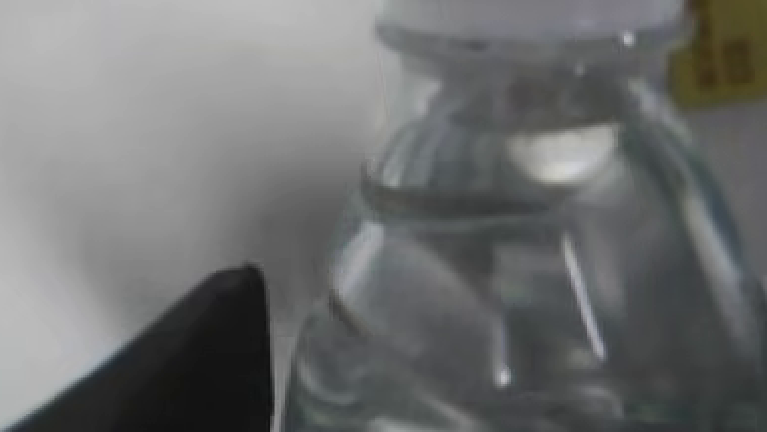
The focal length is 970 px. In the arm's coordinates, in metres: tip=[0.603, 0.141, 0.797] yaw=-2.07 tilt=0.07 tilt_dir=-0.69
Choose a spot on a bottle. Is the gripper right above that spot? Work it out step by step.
Bottle: at (538, 401)
Where the gripper would land: (524, 366)
Error right in the picture ≈ 0.001 m
Error up in the picture ≈ 0.006 m, after correcting for the viewing angle (in raw pixels, the point is below the landing spot)
Picture right, in the arm's axes = (cos(yaw), sin(yaw)) = (cos(-2.07), sin(-2.07)) = (-0.479, -0.878)
Picture up, in the arm's axes = (-sin(yaw), cos(yaw)) = (0.878, -0.479)
Move = error right · picture right + error up · picture up = 0.001 · (-0.479, -0.878) + 0.006 · (0.878, -0.479) = (0.005, -0.004) m
Goal = tip + move = (0.603, 0.141) + (0.005, -0.004) = (0.608, 0.137) m
Length of the move = √(0.005² + (-0.004)²) = 0.006 m
Lined up (within 0.02 m)? 0.006 < 0.02, so yes
